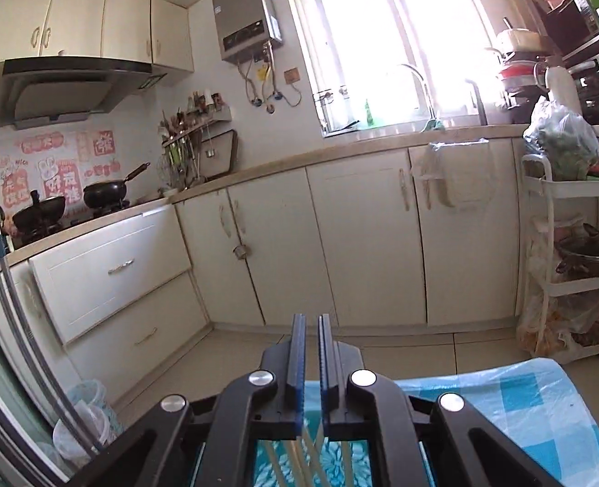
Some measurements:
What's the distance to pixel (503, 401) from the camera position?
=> Depth: 0.234 m.
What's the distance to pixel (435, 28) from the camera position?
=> Depth: 1.068 m.
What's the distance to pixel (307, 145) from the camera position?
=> Depth: 1.505 m.
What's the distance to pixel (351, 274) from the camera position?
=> Depth: 1.053 m.
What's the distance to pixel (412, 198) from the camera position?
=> Depth: 0.876 m.
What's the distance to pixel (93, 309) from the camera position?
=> Depth: 0.836 m.
